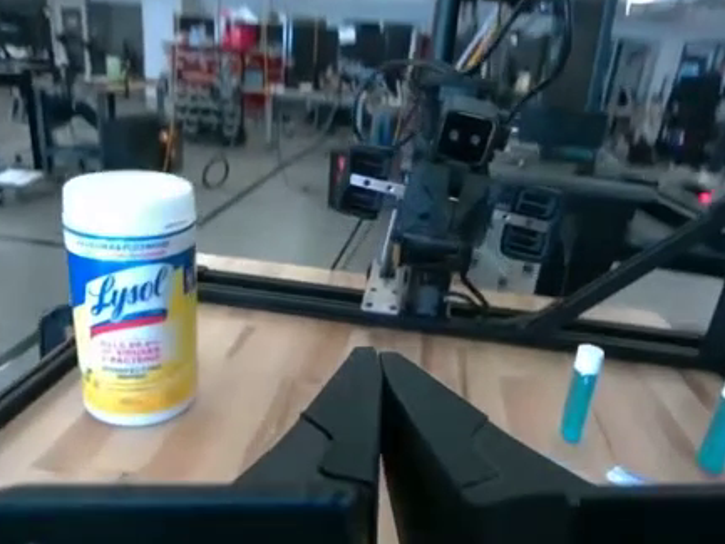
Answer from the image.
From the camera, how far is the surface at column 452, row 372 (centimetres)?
62.4 centimetres
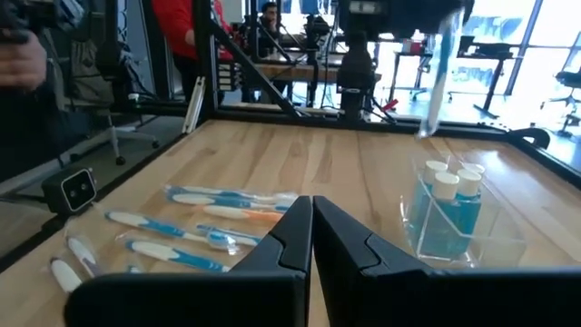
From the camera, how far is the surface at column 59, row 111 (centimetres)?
230.2 centimetres
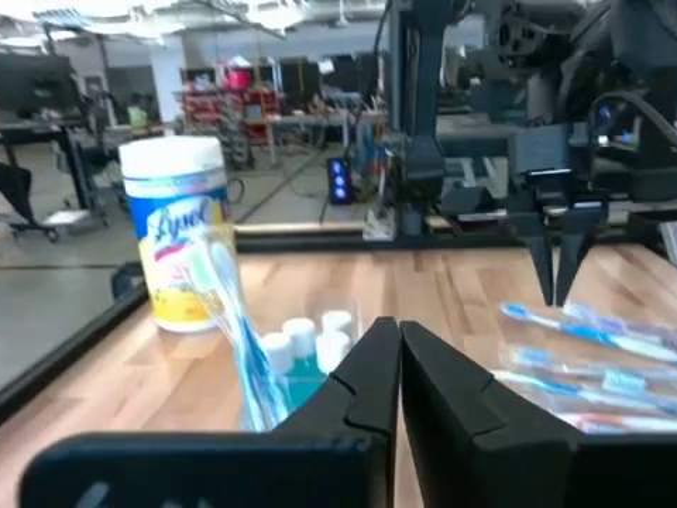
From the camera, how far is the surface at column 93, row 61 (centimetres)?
409.1 centimetres
